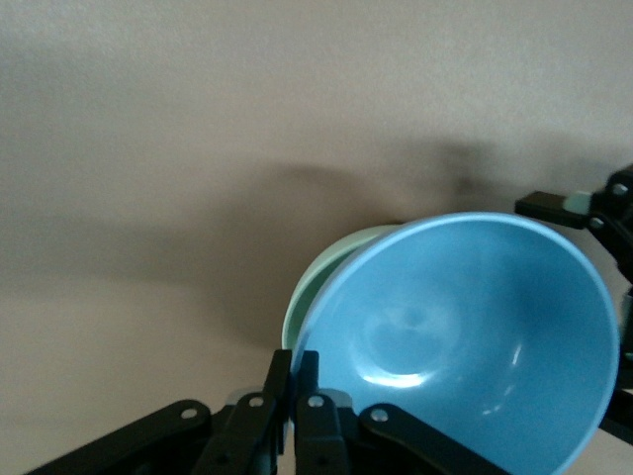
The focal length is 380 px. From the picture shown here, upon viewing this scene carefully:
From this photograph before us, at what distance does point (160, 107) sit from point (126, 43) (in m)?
0.035

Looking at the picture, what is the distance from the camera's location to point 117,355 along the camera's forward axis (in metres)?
0.274

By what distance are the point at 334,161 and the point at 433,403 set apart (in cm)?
14.7

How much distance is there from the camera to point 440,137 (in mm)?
239

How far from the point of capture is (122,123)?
8.59 inches

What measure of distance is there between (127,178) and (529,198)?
23.3 cm

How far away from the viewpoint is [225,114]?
222 mm

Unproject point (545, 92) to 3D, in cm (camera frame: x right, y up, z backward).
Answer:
(14.0, 9.2, -23.5)

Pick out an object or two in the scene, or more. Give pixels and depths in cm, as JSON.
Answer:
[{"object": "blue bowl", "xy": [466, 336], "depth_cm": 19.1}]

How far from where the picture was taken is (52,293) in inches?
9.91

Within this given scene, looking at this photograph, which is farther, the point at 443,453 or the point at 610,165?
the point at 610,165

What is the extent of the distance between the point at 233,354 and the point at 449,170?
0.200 meters

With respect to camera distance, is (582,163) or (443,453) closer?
(443,453)

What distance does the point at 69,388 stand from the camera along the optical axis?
280mm

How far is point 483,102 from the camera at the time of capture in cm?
23.4

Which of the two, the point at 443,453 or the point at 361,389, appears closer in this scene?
the point at 443,453

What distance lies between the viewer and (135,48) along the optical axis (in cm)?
20.5

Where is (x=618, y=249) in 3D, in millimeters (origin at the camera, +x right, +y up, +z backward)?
(138, -4, -175)
